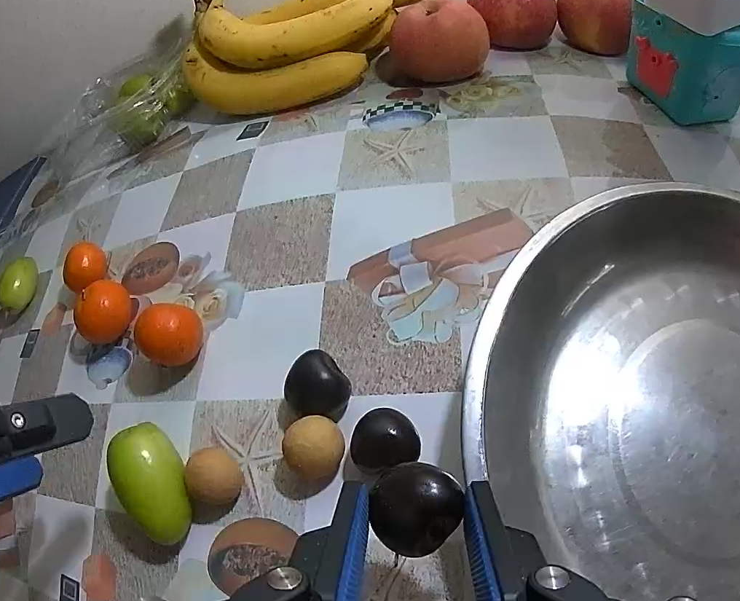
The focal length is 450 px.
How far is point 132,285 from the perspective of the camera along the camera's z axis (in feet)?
0.89

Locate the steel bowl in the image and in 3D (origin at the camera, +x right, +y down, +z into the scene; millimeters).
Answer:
(696, 432), at (137, 50, 145)

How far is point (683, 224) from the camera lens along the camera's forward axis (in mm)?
176

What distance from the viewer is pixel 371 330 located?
0.21m

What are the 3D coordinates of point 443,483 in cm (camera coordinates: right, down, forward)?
(1.9, 4.8, 11.1)

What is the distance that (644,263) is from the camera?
0.18 m

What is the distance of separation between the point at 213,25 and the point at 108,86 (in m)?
0.22

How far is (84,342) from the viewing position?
10.26 inches

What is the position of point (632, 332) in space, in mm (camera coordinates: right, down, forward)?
(116, 10, 174)

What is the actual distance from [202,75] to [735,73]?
39.6cm

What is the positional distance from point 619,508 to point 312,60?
0.34 meters

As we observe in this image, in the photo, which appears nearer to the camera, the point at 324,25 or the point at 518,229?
the point at 518,229

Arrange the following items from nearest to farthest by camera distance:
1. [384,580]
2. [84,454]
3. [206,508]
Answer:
1. [384,580]
2. [206,508]
3. [84,454]

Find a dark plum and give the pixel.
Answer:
[416, 507]

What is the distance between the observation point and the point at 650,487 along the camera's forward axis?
13.9cm

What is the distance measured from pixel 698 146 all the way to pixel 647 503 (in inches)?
9.23

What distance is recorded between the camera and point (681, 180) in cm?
21.2

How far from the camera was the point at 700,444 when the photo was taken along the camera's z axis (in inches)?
5.57

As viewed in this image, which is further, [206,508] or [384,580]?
[206,508]
